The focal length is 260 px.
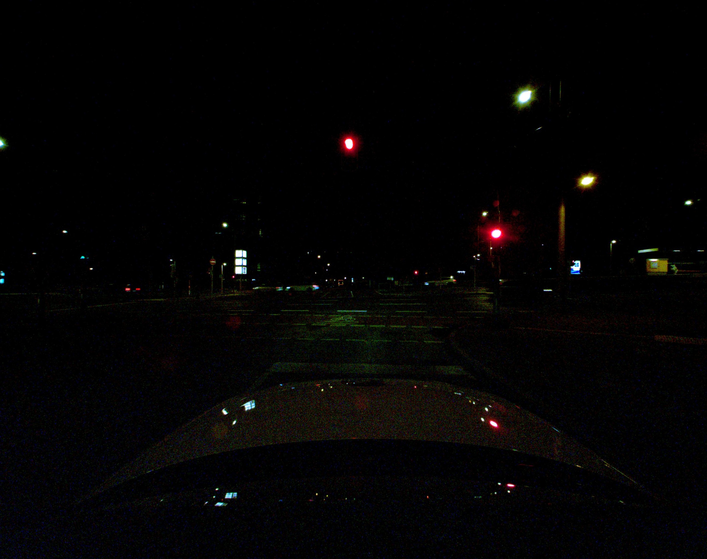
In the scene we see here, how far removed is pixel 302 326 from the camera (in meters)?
8.94

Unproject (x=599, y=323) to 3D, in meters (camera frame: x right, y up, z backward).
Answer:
(7.39, -1.37, -8.10)

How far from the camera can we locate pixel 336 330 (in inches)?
328

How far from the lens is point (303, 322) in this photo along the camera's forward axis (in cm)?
978

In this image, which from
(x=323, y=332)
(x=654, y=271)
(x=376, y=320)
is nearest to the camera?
(x=323, y=332)

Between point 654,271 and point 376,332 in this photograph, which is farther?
point 654,271

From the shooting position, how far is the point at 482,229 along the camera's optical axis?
48.7 metres

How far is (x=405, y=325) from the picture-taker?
9088 millimetres

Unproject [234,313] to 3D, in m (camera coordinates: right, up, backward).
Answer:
(-5.88, -1.68, -12.53)

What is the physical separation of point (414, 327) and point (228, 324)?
6.54m

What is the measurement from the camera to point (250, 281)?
2164 inches

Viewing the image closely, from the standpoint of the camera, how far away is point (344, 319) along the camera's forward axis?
1045 cm

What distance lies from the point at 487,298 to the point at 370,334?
14401 mm

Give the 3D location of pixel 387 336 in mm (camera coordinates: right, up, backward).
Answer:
(801, -1601, -7349)

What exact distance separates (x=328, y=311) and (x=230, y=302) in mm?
11356

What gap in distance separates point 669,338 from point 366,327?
23.8 feet

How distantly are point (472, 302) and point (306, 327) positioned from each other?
1212 centimetres

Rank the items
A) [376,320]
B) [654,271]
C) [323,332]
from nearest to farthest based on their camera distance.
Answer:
[323,332] < [376,320] < [654,271]

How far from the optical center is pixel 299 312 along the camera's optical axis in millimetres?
12715

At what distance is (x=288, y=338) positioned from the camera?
22.9 ft

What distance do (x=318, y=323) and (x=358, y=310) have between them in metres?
4.57
